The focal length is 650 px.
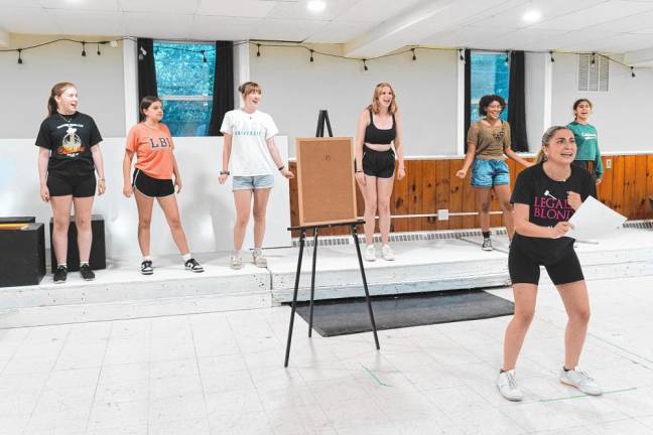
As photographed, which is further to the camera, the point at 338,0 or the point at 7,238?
the point at 338,0

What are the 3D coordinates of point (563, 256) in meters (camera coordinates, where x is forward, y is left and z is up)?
(2.84, -1.03, -0.17)

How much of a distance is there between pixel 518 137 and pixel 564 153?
6328 millimetres

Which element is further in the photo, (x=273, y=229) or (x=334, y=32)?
(x=334, y=32)

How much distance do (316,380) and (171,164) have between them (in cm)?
215

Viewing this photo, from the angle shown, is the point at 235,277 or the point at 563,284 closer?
the point at 563,284

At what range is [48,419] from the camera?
9.08 feet

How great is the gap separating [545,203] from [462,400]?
953 mm

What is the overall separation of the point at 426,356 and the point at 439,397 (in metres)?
0.58

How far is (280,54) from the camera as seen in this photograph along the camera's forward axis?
315 inches

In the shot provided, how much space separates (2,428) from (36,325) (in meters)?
1.64

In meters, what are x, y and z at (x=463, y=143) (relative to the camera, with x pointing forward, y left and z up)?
(8.69, -1.81, 0.98)

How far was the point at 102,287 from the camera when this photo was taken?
4.35 meters

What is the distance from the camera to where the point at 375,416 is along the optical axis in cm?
278

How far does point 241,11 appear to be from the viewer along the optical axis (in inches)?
236

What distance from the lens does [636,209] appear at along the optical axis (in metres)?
6.94

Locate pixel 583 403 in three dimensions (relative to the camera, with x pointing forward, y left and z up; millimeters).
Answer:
(2893, -1139, -823)

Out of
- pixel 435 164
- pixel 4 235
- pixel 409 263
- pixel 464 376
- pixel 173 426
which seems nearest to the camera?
pixel 173 426

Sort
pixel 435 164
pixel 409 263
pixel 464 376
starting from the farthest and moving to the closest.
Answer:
1. pixel 435 164
2. pixel 409 263
3. pixel 464 376

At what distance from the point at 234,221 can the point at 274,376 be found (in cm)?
248

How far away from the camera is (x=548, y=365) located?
340 centimetres

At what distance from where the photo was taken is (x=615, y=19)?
6441 mm

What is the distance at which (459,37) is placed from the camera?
758cm
